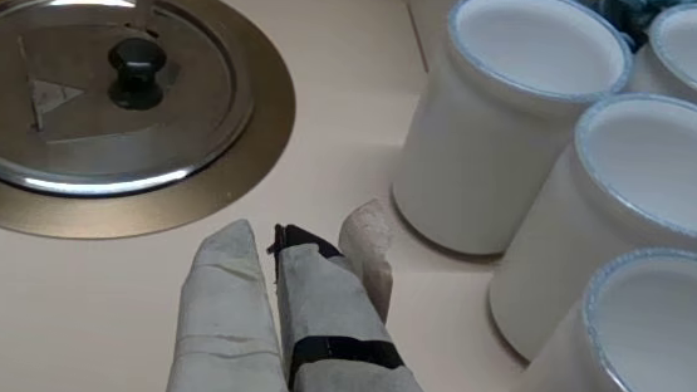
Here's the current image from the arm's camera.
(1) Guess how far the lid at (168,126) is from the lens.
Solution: 0.56 metres.
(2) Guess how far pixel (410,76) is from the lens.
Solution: 0.67 metres.
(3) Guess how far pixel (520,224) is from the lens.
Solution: 0.52 metres.
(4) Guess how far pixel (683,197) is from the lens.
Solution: 0.42 metres.
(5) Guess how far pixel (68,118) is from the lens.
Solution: 0.55 metres.
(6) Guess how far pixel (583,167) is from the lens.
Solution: 0.41 metres.
